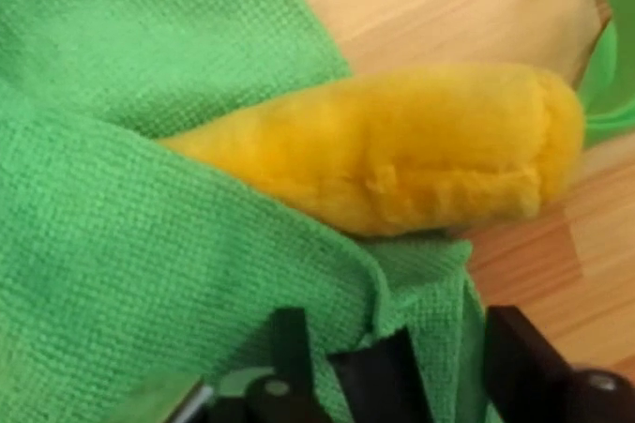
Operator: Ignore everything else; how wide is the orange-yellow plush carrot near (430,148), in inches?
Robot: 1.5 inches
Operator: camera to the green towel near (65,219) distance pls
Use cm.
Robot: 15.9 centimetres
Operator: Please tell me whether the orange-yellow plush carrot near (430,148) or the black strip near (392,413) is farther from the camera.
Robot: the black strip
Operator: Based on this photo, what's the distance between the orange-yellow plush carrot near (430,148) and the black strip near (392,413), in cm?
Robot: 7.0 centimetres
